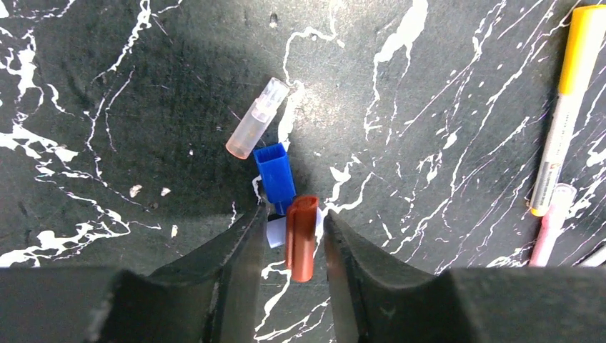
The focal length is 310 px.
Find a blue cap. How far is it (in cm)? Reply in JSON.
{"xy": [272, 163], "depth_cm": 12.9}
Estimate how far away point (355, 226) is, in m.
0.18
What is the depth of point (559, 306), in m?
0.03
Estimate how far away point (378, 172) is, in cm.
16.1
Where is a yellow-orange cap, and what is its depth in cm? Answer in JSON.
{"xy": [587, 24], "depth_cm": 13.2}
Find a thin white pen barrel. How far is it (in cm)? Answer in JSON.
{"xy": [569, 101], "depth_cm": 15.5}
